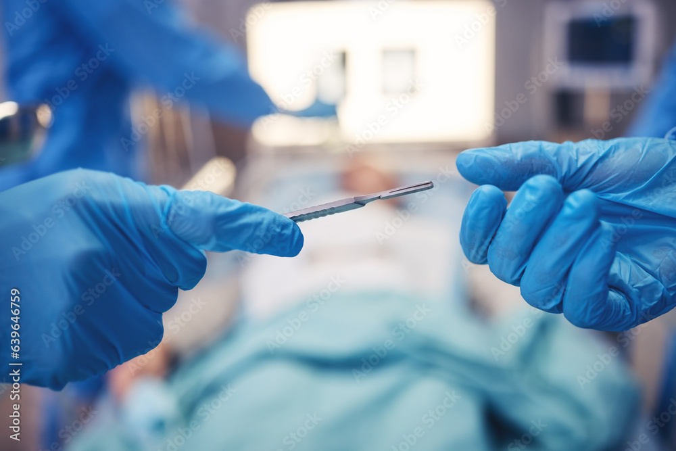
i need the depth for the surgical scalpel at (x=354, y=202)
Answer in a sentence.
I'd estimate 27.1 centimeters.
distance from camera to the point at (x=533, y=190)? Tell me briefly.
Close to 25.1 centimeters.
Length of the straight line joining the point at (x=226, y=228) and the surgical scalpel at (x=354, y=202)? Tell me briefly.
approx 6.1 centimeters
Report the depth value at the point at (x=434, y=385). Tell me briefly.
40.4 centimeters, roughly.
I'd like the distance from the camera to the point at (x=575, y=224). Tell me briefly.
About 24.9 centimeters.
